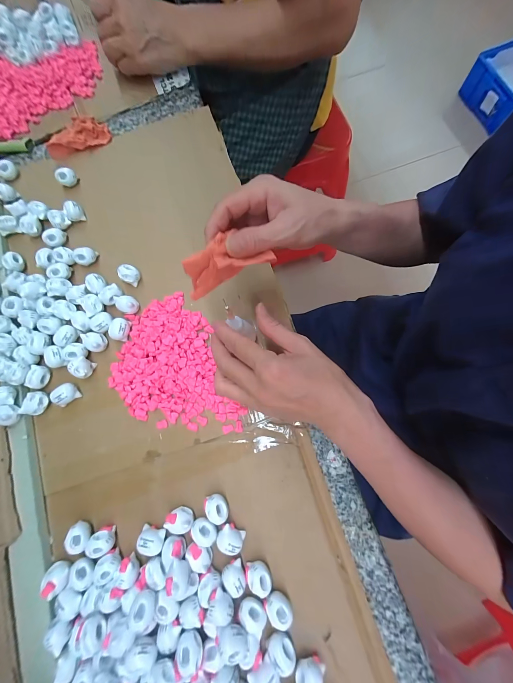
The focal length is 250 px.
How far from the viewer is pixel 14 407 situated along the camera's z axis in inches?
10.88

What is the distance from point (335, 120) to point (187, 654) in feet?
3.152

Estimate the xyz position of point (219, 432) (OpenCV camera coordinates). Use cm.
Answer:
(-4.0, 9.9, 27.6)

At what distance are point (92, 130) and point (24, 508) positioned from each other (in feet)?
1.621

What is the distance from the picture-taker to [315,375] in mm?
204

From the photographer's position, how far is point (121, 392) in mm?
286

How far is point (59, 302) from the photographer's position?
303 millimetres

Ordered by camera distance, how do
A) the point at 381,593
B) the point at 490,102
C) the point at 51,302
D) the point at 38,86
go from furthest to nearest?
the point at 490,102 → the point at 38,86 → the point at 51,302 → the point at 381,593

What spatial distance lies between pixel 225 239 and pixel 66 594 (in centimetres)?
35.9

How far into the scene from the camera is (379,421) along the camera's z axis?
0.715ft

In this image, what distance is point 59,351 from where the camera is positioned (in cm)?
29.2

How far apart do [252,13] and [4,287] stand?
48.3 cm

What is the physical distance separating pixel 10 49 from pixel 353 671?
2.933ft

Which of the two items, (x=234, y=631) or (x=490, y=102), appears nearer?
(x=234, y=631)

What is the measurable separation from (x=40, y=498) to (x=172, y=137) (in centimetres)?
49.4

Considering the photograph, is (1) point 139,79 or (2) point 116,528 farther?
(1) point 139,79

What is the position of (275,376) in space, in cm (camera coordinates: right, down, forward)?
(1.5, 2.8, 19.7)

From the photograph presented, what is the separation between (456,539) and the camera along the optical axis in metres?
0.215

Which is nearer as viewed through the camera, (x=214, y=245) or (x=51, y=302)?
(x=214, y=245)

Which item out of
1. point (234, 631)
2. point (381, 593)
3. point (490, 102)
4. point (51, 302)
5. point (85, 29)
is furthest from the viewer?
point (490, 102)

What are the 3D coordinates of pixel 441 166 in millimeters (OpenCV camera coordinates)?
(847, -803, 1162)

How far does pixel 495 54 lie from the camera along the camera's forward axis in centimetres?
104.0

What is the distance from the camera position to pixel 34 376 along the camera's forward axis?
286 mm
